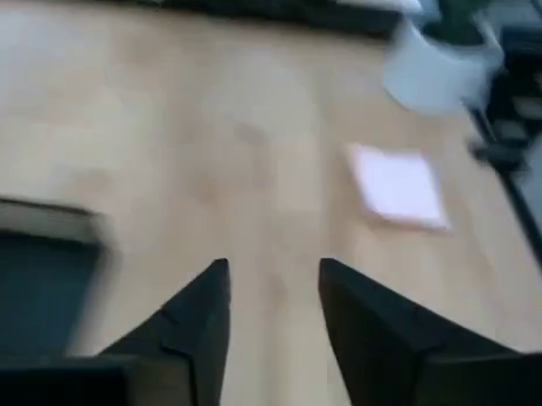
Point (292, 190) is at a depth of 35.2 cm.
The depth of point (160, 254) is 28.9 cm.
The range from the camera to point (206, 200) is 32.8 cm.
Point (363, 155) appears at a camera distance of 39.1 cm.
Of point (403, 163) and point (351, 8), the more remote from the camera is point (351, 8).
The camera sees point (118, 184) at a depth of 32.1 cm.
